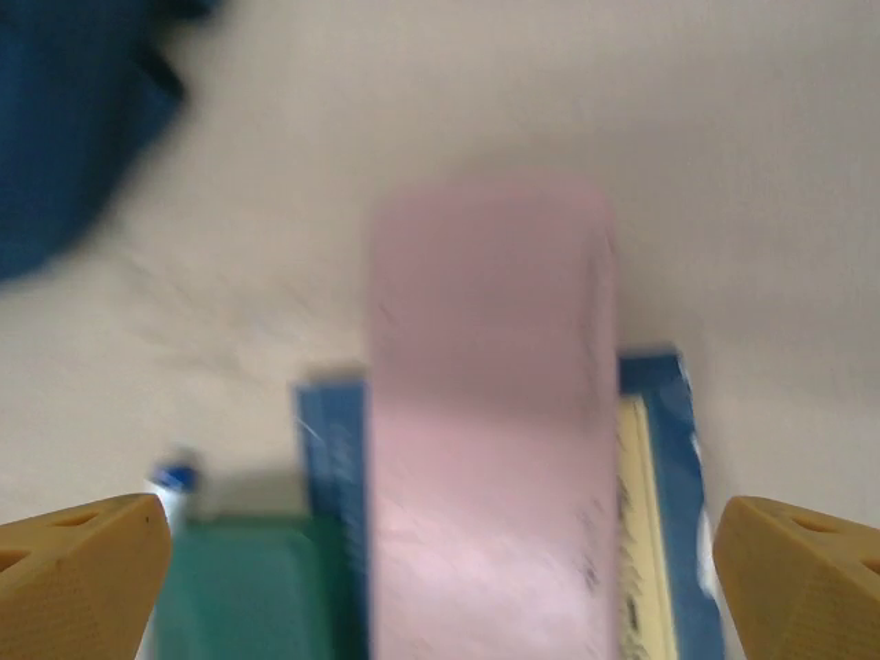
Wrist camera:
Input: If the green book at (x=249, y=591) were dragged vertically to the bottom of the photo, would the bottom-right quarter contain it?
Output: No.
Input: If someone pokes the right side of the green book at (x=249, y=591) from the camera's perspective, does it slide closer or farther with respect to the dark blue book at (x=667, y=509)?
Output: Farther.
